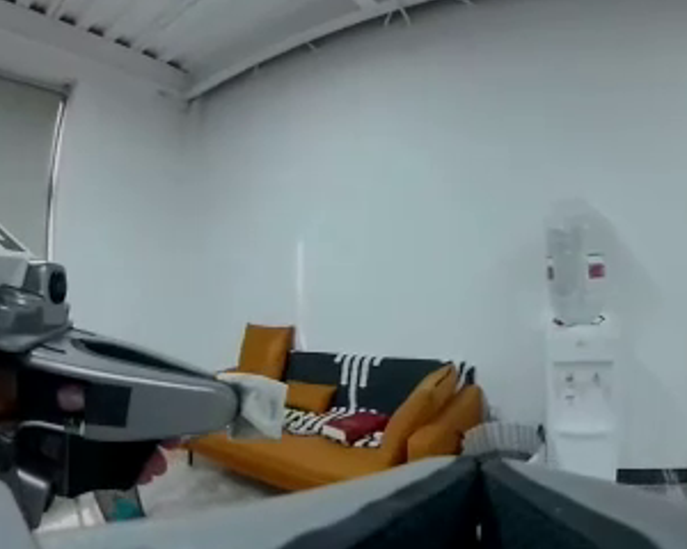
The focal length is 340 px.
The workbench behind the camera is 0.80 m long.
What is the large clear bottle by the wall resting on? A water dispenser
Estimate how far from the lens the spot at column 266, row 392 is. Round it. 0.2 m.
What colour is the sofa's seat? The sofa's seat is orange.
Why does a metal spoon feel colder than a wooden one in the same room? Metal conducts heat away from your hand faster than wood does.
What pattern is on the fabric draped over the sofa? Black and white stripes
The spot at column 321, row 424 or the spot at column 232, row 236, which one's closer? The spot at column 321, row 424.
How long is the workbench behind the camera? 0.80 m
